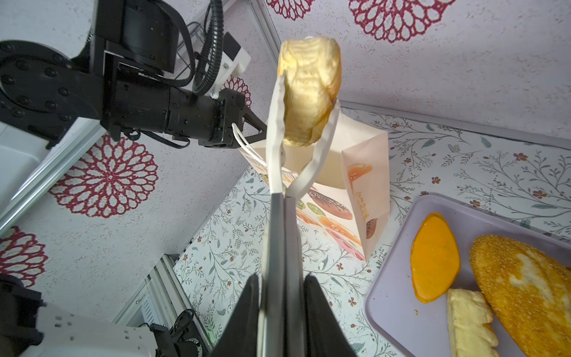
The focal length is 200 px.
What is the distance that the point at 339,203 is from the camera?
0.253 m

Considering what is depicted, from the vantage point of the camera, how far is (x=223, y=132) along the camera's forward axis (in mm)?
254

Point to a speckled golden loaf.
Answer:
(525, 290)

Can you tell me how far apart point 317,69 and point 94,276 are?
760mm

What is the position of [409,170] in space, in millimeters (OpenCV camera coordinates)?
(295, -6, 467)

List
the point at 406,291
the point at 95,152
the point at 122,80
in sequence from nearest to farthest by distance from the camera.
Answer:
the point at 122,80, the point at 406,291, the point at 95,152

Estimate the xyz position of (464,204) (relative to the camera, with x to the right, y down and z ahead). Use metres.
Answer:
(0.355, 0.057, 0.391)

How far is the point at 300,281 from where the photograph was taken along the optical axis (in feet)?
0.254

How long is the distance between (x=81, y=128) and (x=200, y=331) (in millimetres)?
503

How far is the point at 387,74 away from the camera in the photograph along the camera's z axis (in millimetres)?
529

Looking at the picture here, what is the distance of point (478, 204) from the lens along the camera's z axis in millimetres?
383

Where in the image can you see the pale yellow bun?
(308, 93)

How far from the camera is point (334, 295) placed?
40.8 cm

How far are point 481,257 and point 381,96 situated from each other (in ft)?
1.434

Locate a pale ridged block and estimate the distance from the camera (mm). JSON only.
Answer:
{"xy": [470, 322], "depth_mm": 274}

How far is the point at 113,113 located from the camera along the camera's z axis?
193 mm

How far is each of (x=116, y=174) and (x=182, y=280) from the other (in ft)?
1.077

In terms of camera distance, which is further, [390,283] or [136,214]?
[136,214]

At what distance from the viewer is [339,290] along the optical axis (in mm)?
408
